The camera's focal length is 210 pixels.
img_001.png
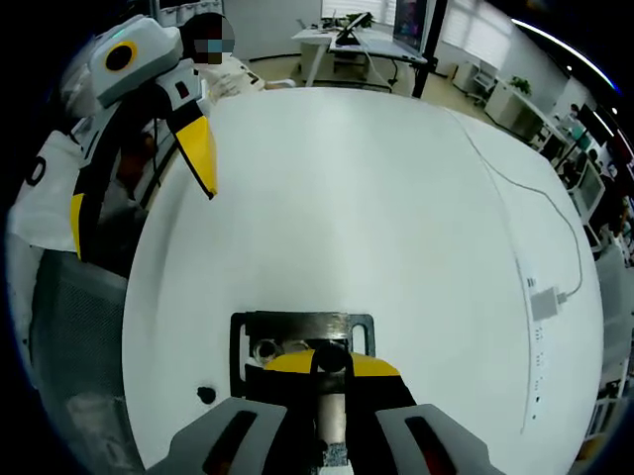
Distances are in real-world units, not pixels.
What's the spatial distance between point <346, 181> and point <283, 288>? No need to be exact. around 156 mm
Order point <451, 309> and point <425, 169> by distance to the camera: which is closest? point <451, 309>
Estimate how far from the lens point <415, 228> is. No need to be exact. around 237 mm
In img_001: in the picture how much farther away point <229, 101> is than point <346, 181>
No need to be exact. around 107 mm
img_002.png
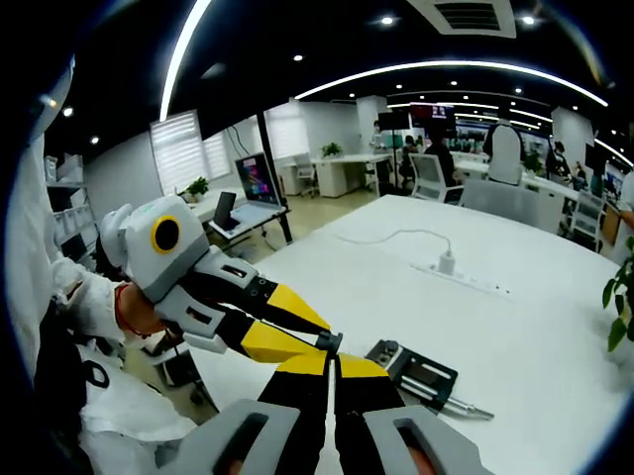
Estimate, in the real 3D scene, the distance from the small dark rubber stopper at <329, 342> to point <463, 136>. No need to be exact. around 6475 mm
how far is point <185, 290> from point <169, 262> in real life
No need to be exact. around 27 mm
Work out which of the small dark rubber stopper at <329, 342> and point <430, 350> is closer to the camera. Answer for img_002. the small dark rubber stopper at <329, 342>
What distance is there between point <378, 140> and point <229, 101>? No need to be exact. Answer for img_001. around 369 mm
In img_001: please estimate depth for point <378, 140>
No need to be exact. around 304 mm
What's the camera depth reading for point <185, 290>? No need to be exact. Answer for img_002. around 136 mm
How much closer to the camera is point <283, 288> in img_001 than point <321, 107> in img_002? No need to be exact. 4629 mm
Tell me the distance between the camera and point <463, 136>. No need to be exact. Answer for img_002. around 4244 mm
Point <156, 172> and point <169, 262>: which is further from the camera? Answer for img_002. point <156, 172>
